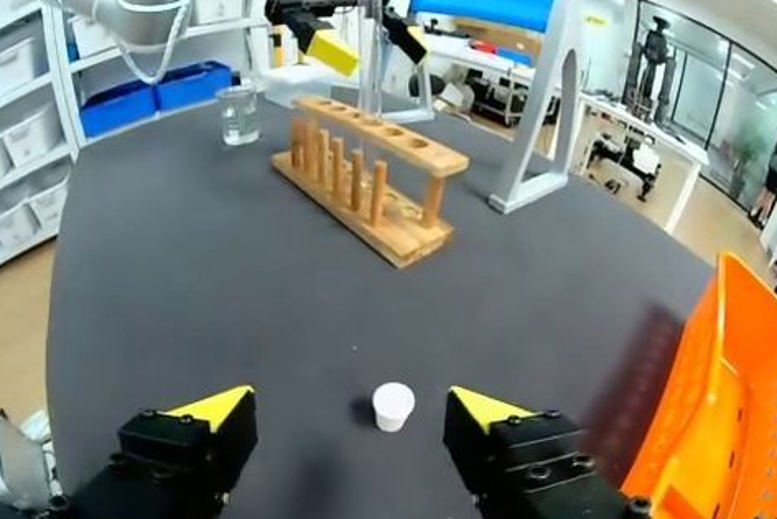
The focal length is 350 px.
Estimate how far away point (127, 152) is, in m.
0.51
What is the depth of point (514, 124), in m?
3.03
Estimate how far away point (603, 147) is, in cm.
245.0
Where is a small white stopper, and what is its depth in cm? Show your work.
Pixel: (394, 404)
Edge pixels: (372, 407), (414, 407)
Apparent size = 414 − 372 = 42 px
Real size ≈ 2.1 cm
Depth = focal length × real size / apparent size = 350 × 2.1 / 42 = 17.5 cm
